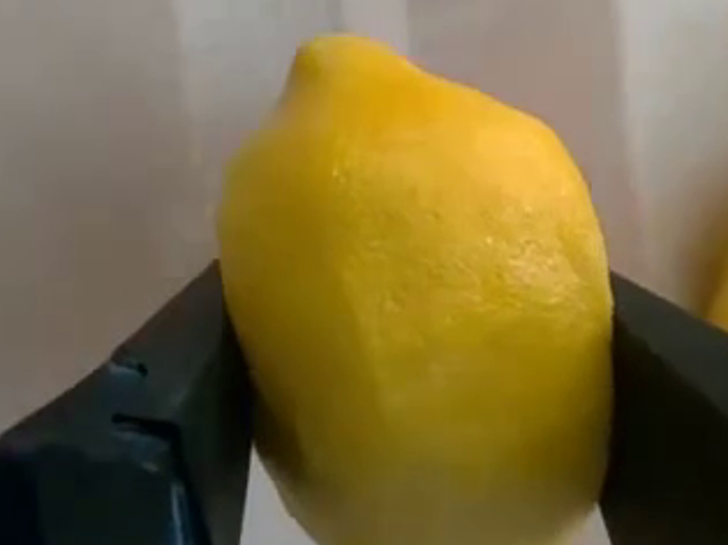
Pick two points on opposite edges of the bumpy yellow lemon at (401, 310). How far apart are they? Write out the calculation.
Actual size ≈ 4.2 cm
Opposite edges: (239, 336), (606, 279)
Size in pixels = √((606 − 239)² + (336 − 279)²) = 371 px
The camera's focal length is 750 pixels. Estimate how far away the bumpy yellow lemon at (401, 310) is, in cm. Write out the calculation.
Distance = focal length × actual size ÷ size in pixels = 750 × 4.2 ÷ 371 = 8.5 cm
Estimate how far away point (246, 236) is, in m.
0.085
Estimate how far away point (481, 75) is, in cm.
15.6
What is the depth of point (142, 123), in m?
0.142
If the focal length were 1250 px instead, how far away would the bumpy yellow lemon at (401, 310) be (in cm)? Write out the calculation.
Distance = focal length × actual size ÷ size in pixels = 1250 × 4.2 ÷ 371 = 14.2 cm
